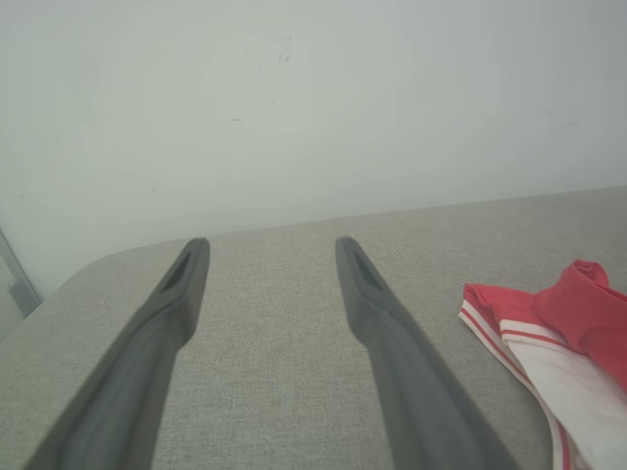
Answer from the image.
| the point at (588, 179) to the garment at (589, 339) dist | 65.5 centimeters. |
